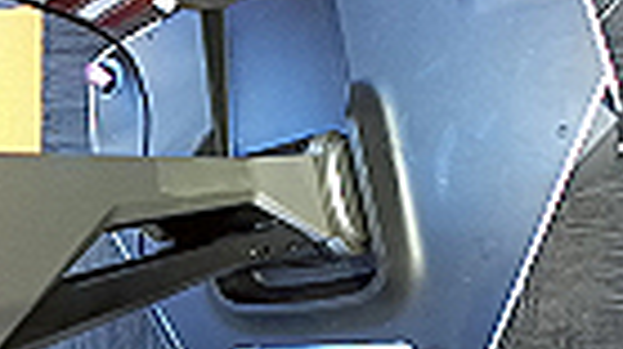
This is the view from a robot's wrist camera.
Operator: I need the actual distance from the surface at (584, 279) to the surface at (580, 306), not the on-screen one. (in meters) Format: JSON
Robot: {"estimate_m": 0.046}
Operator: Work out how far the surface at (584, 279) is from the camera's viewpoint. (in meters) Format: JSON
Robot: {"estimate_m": 0.613}
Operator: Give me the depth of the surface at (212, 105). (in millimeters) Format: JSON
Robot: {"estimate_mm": 525}
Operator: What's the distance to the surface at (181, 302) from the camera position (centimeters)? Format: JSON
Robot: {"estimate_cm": 50.7}
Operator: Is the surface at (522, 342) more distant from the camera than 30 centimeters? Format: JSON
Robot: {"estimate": true}
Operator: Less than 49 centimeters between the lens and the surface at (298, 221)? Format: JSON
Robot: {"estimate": true}
